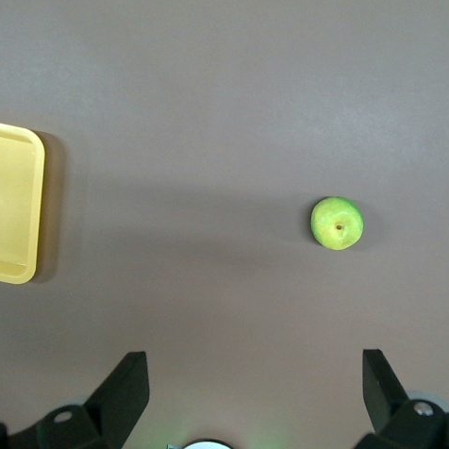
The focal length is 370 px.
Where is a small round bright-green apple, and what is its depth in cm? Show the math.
Position in the image: (337, 220)
Edges: (337, 197), (337, 249)
Apparent size = 249 - 197 = 52 px
Real size ~ 7.8 cm
Distance from the camera = focal length * real size / apparent size = 370 * 7.8 / 52 = 55.5 cm
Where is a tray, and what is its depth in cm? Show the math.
Position in the image: (9, 152)
Edges: (9, 125), (9, 282)
Apparent size = 282 - 125 = 157 px
Real size ~ 26.3 cm
Distance from the camera = focal length * real size / apparent size = 370 * 26.3 / 157 = 62.0 cm
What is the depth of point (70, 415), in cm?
10.4
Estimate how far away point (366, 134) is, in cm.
57.7
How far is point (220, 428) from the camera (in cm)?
69.2
